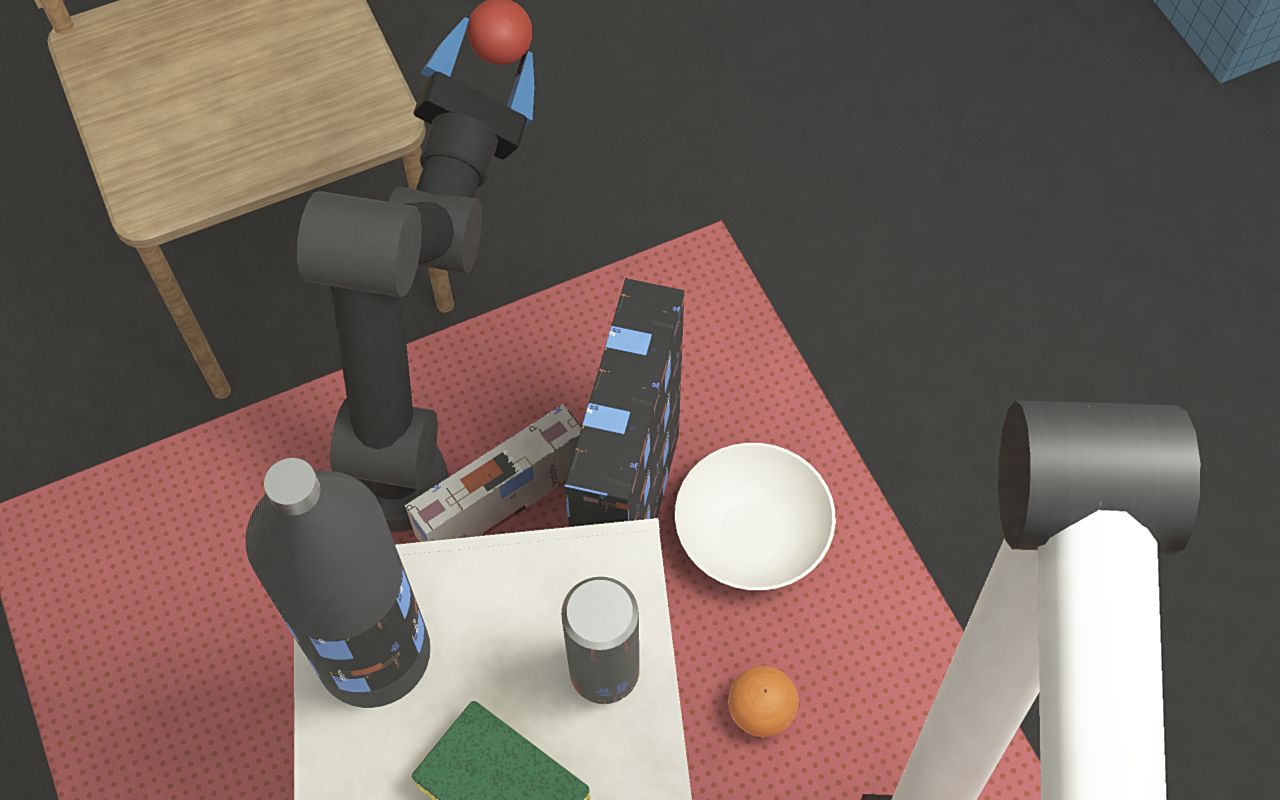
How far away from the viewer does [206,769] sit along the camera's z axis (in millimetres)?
1441

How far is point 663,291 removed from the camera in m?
1.348

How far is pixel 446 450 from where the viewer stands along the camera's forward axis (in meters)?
1.593

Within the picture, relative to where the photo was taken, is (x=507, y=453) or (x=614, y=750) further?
(x=507, y=453)

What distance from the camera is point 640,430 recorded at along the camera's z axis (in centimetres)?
128.5

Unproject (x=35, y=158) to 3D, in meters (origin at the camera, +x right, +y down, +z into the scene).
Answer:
(-1.043, -0.417, 2.679)

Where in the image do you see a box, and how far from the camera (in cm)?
(498,481), 148.3 cm

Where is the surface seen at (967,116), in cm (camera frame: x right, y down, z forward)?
(57.2, -49.5, 271.2)

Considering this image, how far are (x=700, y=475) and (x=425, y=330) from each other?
3.530ft

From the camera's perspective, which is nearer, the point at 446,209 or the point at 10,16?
the point at 446,209

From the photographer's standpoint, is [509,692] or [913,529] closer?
[509,692]

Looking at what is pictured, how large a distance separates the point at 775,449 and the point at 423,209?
16.35 inches

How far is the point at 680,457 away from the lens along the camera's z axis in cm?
158.8

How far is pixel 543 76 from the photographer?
9.047ft

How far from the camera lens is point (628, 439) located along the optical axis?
1.282 m

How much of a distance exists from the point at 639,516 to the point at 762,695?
0.201m

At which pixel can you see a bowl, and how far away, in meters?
(755, 516), 1.553 meters

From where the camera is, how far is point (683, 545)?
1.491 metres

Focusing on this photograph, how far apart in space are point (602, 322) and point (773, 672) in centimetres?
44.0
